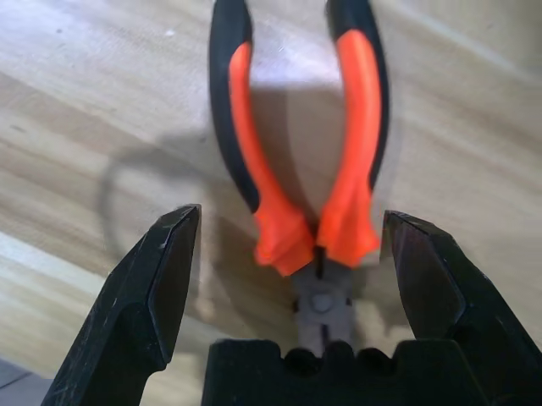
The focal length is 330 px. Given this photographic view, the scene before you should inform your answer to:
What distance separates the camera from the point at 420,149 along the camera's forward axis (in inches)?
4.64

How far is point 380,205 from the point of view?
12.1 cm

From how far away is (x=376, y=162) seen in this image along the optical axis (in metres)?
0.110

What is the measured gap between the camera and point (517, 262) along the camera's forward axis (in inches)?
4.87

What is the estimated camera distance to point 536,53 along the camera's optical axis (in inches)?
4.41

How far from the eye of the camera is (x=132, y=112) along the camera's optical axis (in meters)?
0.118

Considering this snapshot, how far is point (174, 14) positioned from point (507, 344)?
0.131m

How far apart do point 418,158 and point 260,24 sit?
2.85 inches

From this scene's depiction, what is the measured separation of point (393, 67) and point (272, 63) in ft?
0.137

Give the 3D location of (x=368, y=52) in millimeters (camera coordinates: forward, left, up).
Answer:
(102, -32, 46)

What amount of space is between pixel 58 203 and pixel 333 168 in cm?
10.3

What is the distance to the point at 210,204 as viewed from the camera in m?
0.123

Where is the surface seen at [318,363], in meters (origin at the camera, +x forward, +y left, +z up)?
(0.060, -0.010, -0.030)

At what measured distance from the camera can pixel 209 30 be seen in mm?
113

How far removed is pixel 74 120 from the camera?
4.69 inches

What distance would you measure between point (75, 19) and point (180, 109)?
4.7cm

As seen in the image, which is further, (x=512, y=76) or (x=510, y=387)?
(x=512, y=76)

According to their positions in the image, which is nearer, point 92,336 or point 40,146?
point 92,336

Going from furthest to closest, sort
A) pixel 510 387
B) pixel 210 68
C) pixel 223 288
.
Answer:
pixel 223 288 > pixel 210 68 > pixel 510 387

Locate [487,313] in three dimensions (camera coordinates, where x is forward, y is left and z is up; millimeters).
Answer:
(73, -49, -25)

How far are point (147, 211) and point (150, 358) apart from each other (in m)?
0.056

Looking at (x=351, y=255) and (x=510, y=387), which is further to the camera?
(x=351, y=255)

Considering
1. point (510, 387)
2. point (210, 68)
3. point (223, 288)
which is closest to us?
point (510, 387)
